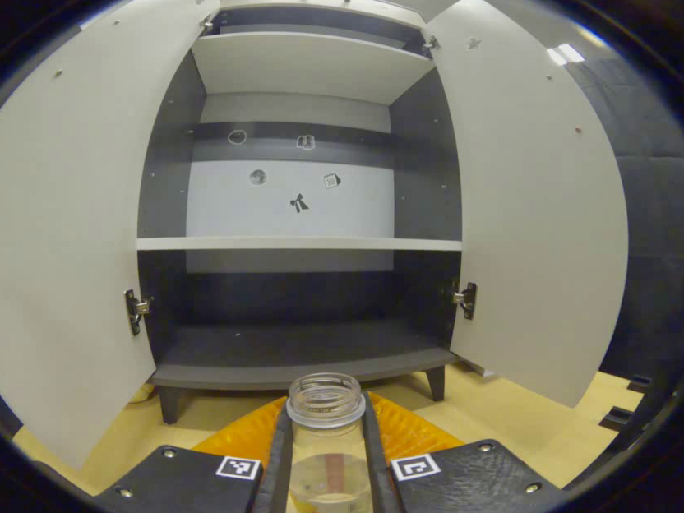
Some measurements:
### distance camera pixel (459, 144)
Approximately 38.5cm.

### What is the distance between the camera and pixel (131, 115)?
That's 19.2cm.

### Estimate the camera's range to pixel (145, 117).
Depth: 23.0cm.

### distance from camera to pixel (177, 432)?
Its depth is about 27.3cm.

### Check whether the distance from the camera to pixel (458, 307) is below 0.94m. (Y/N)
Y.

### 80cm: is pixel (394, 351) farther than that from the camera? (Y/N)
N.

